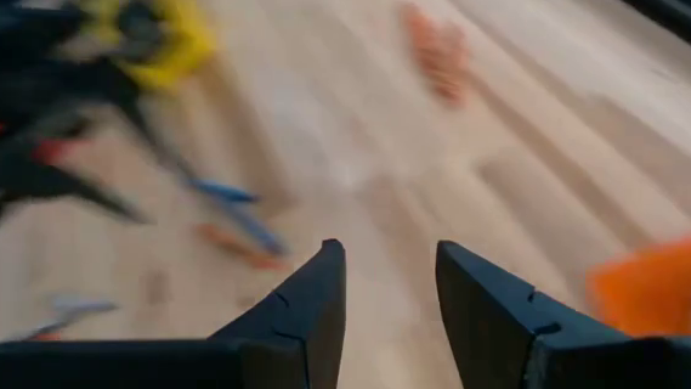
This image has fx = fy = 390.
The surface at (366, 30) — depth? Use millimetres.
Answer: 397
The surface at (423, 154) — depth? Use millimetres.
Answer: 324
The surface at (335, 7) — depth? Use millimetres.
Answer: 425
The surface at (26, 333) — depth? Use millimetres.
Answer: 397
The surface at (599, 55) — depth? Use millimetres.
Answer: 303
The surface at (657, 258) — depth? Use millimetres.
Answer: 229
